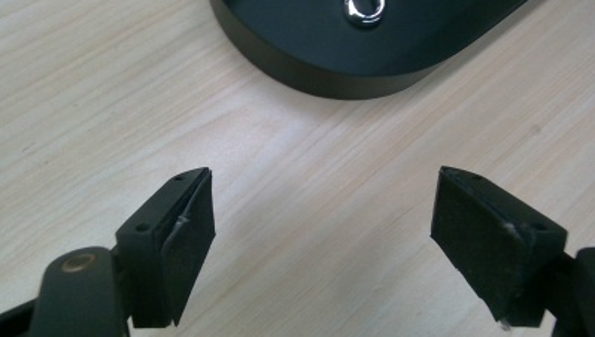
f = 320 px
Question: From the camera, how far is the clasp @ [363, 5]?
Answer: The depth is 18.0 centimetres.

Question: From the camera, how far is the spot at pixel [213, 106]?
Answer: The depth is 16.1 centimetres.

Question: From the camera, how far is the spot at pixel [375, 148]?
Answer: The depth is 16.9 centimetres.

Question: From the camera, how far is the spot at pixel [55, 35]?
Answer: The depth is 15.6 centimetres.

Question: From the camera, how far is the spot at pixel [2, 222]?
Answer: The depth is 14.0 centimetres.

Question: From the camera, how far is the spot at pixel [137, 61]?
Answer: The depth is 15.9 centimetres.

